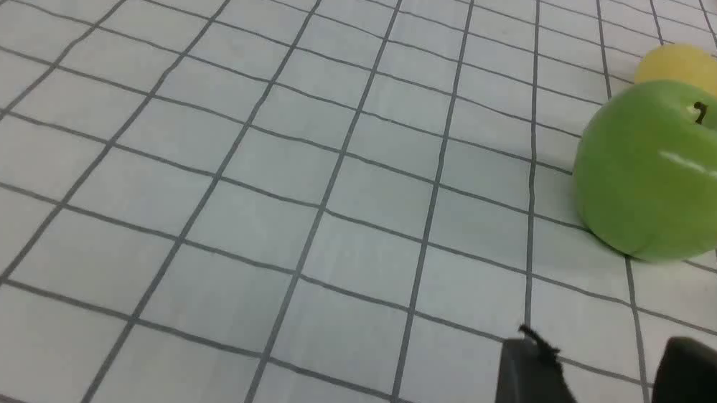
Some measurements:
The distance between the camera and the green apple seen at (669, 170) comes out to 11in.
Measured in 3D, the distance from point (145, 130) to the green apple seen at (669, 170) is 9in.
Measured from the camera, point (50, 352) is 8in away.
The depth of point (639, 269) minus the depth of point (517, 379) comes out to 8in.
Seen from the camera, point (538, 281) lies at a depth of 11in.
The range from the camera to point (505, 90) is 15in.
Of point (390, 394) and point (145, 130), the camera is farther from point (145, 130).
